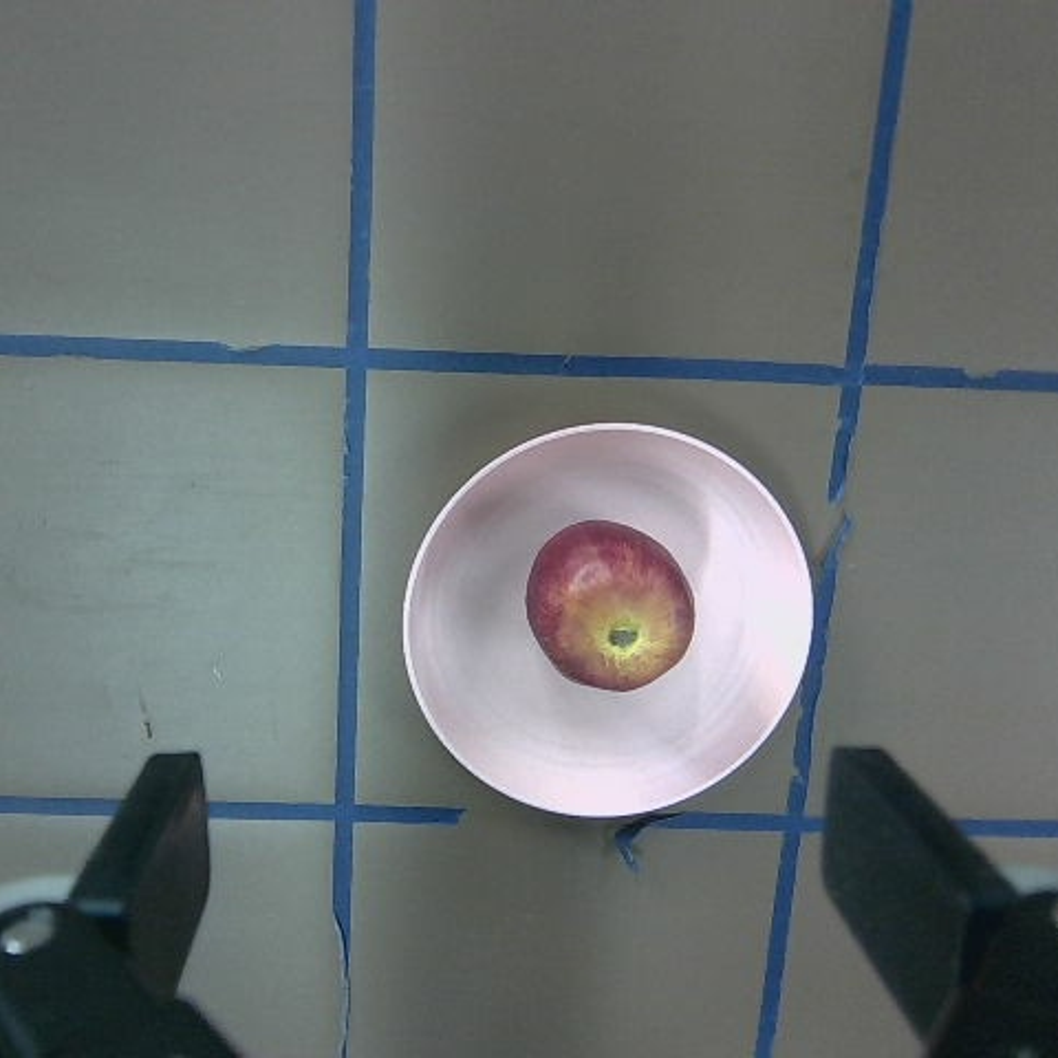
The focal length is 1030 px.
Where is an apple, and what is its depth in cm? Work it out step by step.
Position in the image: (609, 605)
Endpoints: (558, 535), (658, 675)
Size in pixels = √((658 − 558)² + (675 − 535)²) = 172 px
Physical size ≈ 7.5 cm
Distance from the camera = focal length × physical size / size in pixels = 1030 × 7.5 / 172 = 44.9 cm
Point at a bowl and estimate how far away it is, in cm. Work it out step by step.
Position in the image: (565, 748)
Endpoints: (404, 620), (812, 620)
Size in pixels = 812 − 404 = 408 px
Physical size ≈ 19.4 cm
Distance from the camera = focal length × physical size / size in pixels = 1030 × 19.4 / 408 = 49.0 cm
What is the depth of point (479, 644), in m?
0.51
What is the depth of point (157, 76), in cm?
45.7
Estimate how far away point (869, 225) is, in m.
0.48
